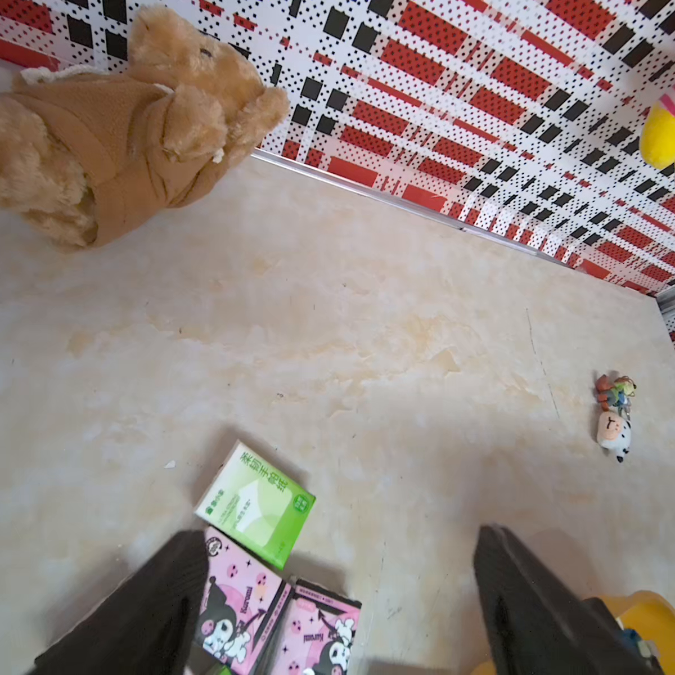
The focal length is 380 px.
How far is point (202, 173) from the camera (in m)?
0.319
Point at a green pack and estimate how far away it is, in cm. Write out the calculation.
Position in the image: (253, 502)
Edges: (216, 476), (299, 533)
Span in pixels = sqrt((299 - 216)**2 + (533 - 476)**2) = 101 px
Physical span ~ 7.2 cm
Distance = focal length * physical span / span in pixels = 380 * 7.2 / 101 = 27.1 cm
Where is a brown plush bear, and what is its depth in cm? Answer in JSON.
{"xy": [85, 151], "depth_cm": 23.9}
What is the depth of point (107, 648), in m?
0.061
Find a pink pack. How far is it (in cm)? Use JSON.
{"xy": [246, 594], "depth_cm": 25.0}
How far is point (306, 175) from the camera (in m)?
0.462
